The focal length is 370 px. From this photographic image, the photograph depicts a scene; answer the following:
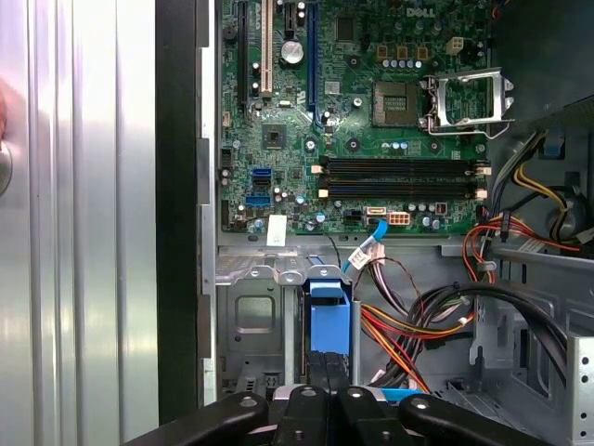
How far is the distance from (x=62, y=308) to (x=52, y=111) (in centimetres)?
18.3

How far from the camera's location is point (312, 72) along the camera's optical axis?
32.8cm

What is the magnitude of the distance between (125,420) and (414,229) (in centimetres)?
32.8

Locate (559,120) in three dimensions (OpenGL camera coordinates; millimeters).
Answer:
(208, 85, -288)

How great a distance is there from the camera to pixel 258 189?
328mm

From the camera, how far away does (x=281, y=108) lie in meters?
0.328

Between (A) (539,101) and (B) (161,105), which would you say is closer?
(B) (161,105)

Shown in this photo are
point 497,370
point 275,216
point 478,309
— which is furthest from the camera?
point 497,370

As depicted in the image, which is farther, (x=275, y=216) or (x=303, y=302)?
(x=275, y=216)

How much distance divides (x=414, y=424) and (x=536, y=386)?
307mm

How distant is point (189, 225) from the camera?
17.4cm

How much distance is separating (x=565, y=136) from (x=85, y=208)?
462mm

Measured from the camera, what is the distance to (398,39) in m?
0.331

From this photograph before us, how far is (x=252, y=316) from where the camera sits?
34.9cm

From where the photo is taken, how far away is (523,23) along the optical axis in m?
0.298

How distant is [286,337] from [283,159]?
7.05 inches

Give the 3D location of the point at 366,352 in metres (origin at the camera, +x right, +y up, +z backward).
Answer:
(0.066, -0.120, -0.353)

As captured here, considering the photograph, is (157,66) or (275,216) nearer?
(157,66)

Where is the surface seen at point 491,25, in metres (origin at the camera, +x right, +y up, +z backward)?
(0.179, 0.186, -0.334)

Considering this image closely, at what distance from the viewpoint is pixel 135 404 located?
1.139ft

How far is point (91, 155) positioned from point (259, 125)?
16.0cm

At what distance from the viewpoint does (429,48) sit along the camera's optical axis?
332mm

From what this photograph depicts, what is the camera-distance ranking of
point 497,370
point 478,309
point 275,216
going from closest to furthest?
1. point 275,216
2. point 478,309
3. point 497,370
